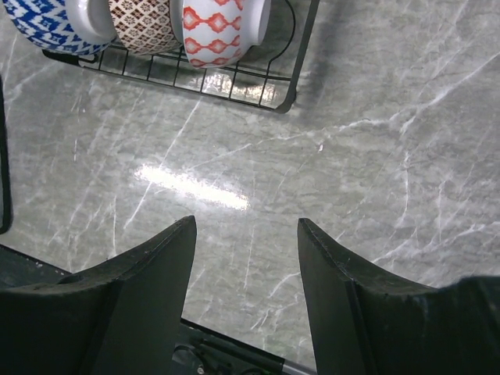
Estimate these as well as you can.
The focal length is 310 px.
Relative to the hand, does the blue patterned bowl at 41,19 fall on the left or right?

Left.

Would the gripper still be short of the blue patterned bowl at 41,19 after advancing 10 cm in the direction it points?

Yep.

